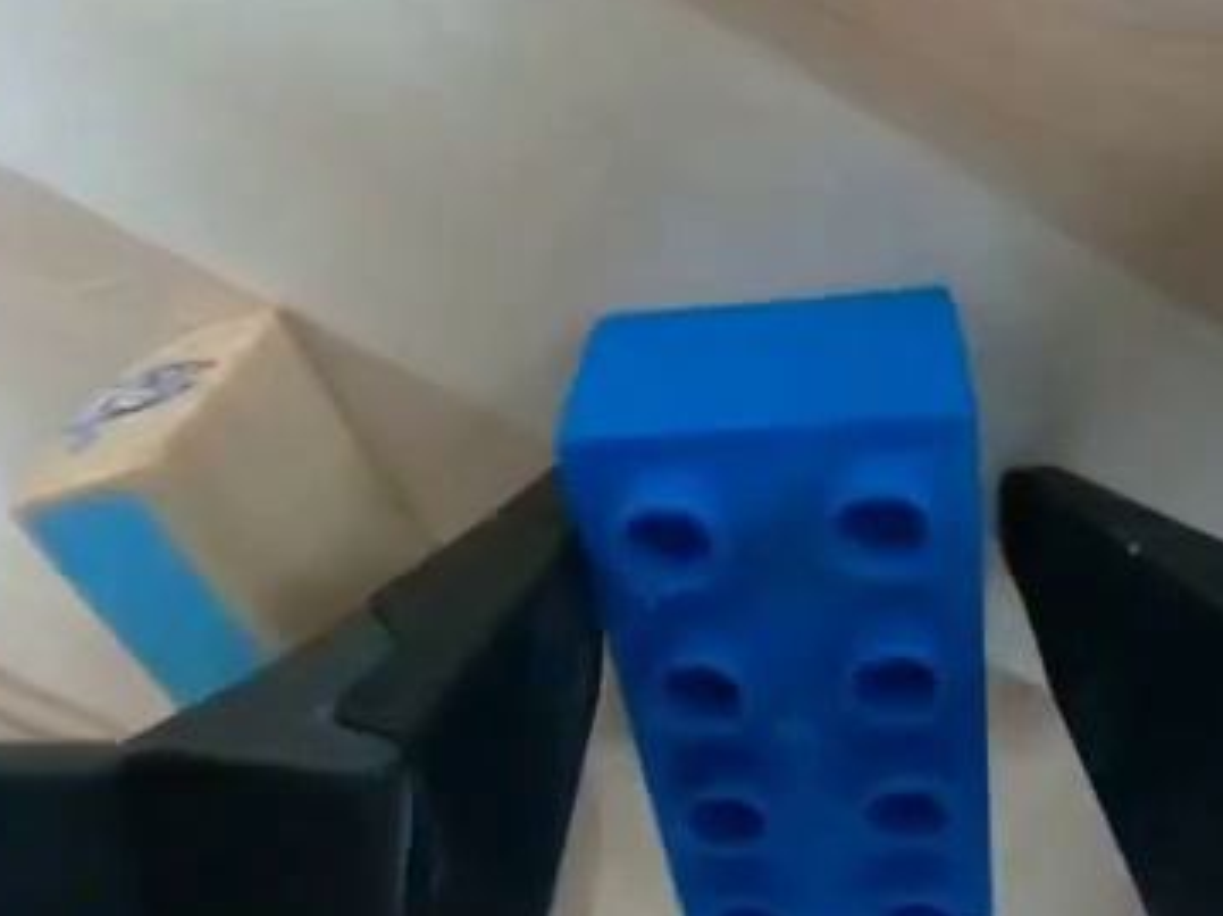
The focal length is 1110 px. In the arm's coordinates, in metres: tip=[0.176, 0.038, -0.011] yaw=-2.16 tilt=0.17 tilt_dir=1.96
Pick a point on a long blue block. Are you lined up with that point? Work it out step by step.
Long blue block: at (778, 624)
Spot straight below the gripper: (838, 512)
Error right in the picture ≈ -0.005 m
Error up in the picture ≈ 0.004 m
Picture right, in the arm's axes = (cos(yaw), sin(yaw)) = (cos(-2.16), sin(-2.16)) = (-0.556, -0.831)
Picture up, in the arm's axes = (-sin(yaw), cos(yaw)) = (0.831, -0.556)
Move = error right × picture right + error up × picture up = -0.005 × (-0.556, -0.831) + 0.004 × (0.831, -0.556) = (0.006, 0.002) m
New position = tip + move = (0.176, 0.038) + (0.006, 0.002) = (0.182, 0.040) m
Distance to move = √(0.006² + 0.002²) = 0.006 m
Lined up (within 0.02 m)? 0.006 < 0.02, so yes
